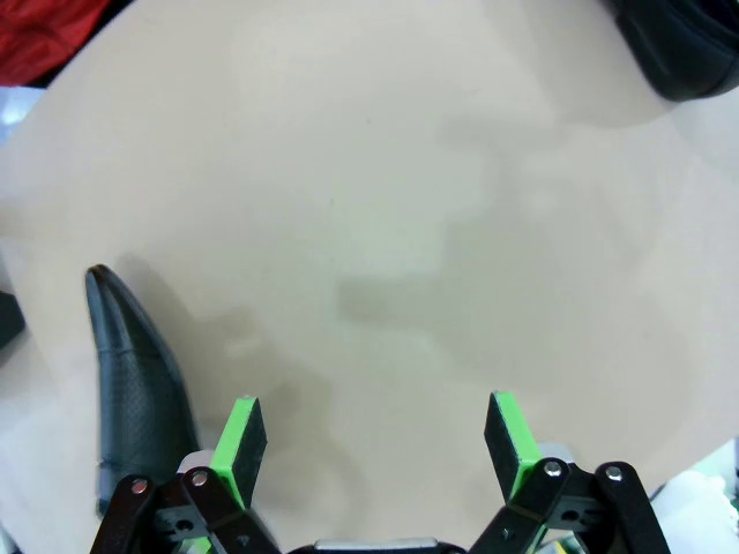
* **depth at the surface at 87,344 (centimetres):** 32.8
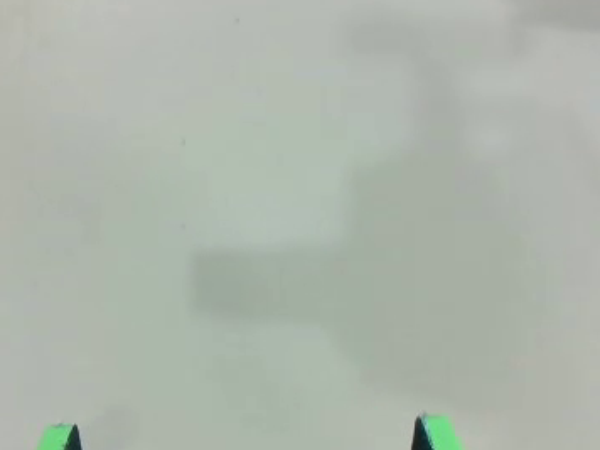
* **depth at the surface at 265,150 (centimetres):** 27.2
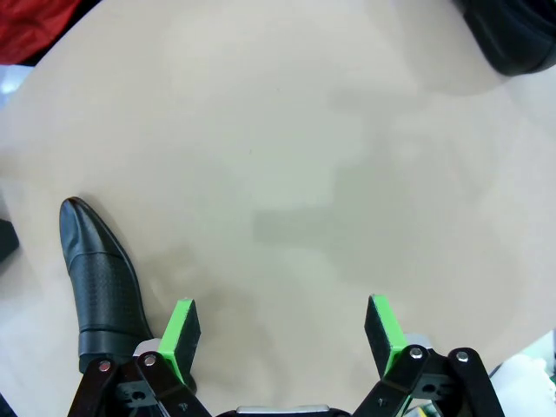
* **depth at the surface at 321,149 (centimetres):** 26.4
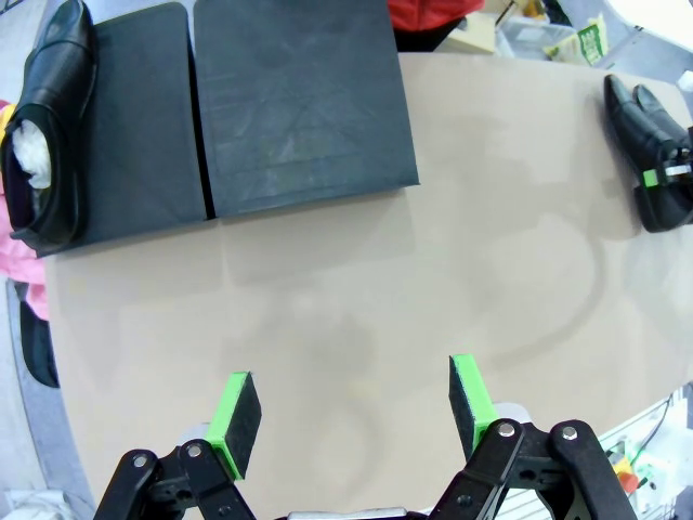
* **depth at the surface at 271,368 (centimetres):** 42.2
